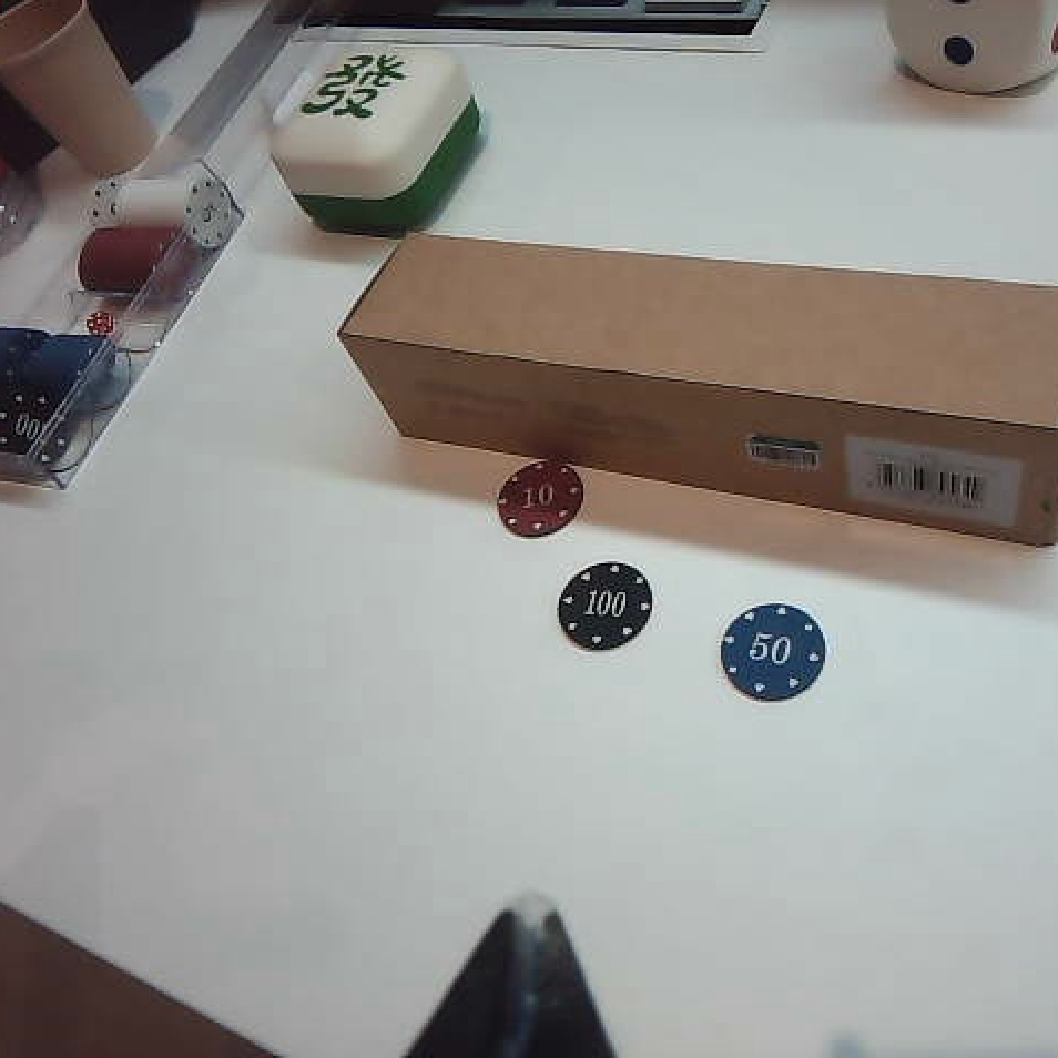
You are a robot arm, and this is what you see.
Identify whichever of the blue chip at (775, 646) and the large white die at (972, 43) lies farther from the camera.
the large white die
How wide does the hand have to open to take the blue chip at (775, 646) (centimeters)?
around 3.7 centimeters
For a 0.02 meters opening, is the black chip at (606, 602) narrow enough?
no
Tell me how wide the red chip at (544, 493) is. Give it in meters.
around 0.038 meters
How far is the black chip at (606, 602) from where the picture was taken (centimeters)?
around 40.1 centimeters
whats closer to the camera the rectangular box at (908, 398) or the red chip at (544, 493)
the rectangular box
